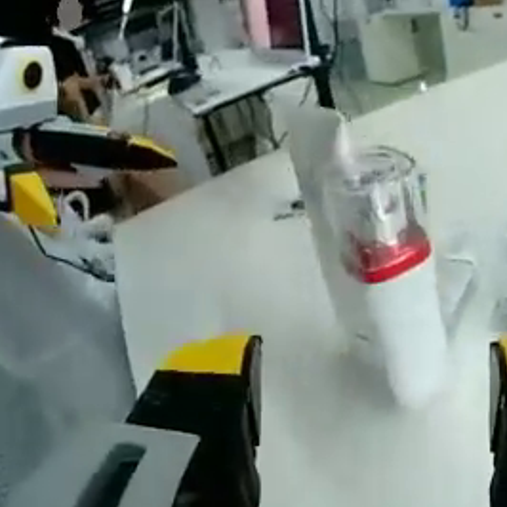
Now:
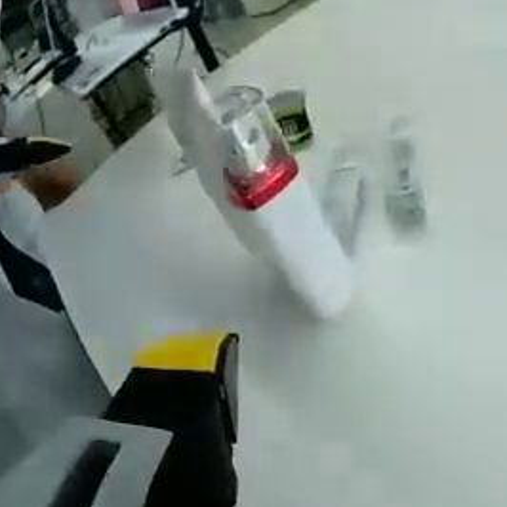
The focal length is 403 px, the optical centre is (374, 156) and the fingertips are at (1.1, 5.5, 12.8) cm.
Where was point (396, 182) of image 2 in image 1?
out of view
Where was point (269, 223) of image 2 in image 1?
[377, 298]
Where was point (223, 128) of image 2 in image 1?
[360, 189]
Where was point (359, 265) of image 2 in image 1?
[454, 360]
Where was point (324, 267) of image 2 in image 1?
[421, 355]
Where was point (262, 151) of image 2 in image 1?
[396, 224]
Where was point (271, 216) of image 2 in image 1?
[383, 292]
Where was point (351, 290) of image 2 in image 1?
[439, 384]
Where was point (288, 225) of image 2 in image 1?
[397, 305]
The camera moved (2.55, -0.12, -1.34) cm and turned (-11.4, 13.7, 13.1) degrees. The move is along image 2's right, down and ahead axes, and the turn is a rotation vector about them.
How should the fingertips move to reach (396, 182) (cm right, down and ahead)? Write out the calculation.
Same point in image 1: out of view, so can't triangulate
Depth ≈ 31.3 cm
Right of the camera = (x - centre x) * depth / focal length = (396 - 374) * 31.3 / 403 = 1.7 cm
Down from the camera = (y - centre y) * depth / focal length = (182 - 156) * 31.3 / 403 = 2.0 cm
From the fingertips = (right, down, depth) - fingertips = (1.7, 2.0, 31.3) - (1.1, 5.5, 12.8) = (0.6, -3.5, 18.5) cm
If I closed now, would that point be between the fingertips? no
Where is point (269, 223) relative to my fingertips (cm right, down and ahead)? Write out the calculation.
Same point in image 1: (377, 298)
Lens distortion: too large to triangulate
Depth ≈ 19.9 cm
Right of the camera ≈ -5.3 cm
Down from the camera ≈ 3.5 cm
From the fingertips = (right, down, depth) - fingertips = (-5.3, 3.5, 19.9) - (1.1, 5.5, 12.8) = (-6.4, -2.0, 7.1) cm
If I closed now, would that point be between the fingertips? no
